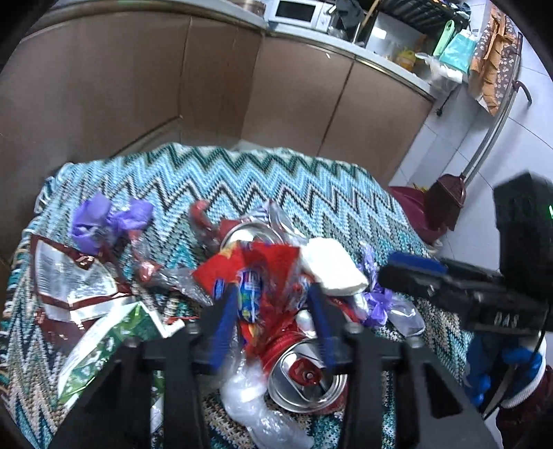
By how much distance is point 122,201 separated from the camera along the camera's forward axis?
0.219 m

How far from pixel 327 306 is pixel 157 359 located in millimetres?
79

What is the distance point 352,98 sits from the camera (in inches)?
32.99

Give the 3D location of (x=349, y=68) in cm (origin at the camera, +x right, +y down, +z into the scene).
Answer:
(35.9, -77.4, 72.9)

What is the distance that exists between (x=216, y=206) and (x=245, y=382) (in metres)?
0.197

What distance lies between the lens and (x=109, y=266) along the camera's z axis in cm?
14.4

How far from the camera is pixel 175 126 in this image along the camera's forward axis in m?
0.532

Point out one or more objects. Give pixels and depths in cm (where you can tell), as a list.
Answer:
- green-and-white packet (114, 338): 9.7 cm
- crushed red can (303, 376): 10.7 cm
- red snack wrapper (263, 276)
- torn maroon foil wrapper (69, 279)

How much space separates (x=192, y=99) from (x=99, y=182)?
18.62 inches

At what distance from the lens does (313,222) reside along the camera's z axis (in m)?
0.273

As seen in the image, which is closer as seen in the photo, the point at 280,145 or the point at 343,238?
the point at 343,238

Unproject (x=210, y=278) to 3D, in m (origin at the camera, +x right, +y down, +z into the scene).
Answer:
(-0.042, 0.031, 0.137)

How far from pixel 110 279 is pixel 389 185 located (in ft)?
4.271

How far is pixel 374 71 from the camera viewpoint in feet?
2.287

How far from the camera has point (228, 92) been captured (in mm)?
739

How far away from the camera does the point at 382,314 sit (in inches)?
6.15

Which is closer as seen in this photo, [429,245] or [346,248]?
[346,248]
